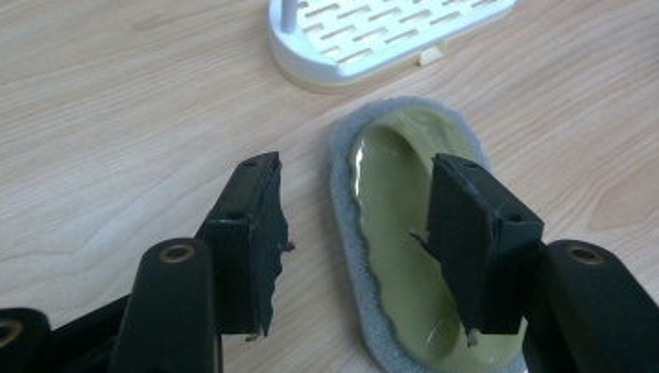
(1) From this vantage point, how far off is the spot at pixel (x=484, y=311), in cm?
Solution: That's 8.0 centimetres.
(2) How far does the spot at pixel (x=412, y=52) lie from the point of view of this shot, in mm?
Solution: About 233 millimetres from the camera.
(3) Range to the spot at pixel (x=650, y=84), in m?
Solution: Its depth is about 0.253 metres.
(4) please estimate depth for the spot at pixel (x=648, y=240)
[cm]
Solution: The spot at pixel (x=648, y=240) sits about 21.7 centimetres away.
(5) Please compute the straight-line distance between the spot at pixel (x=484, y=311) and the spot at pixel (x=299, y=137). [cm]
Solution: Looks like 15.4 centimetres.
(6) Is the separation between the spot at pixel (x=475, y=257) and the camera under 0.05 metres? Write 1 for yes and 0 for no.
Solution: 0
